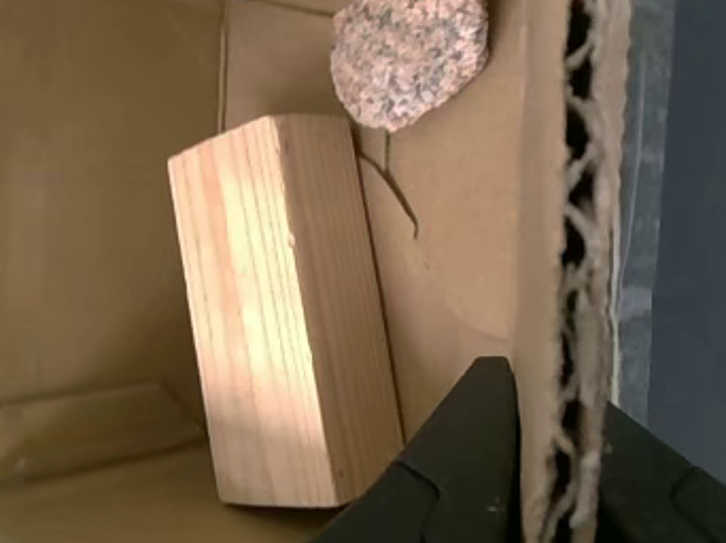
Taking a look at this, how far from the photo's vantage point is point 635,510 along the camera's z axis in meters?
0.064

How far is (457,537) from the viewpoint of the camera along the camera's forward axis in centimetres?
6.1

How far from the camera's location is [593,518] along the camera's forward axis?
0.066 m

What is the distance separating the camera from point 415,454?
0.076 meters

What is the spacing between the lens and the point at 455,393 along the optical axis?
0.302 feet

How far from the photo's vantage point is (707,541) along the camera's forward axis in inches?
2.31
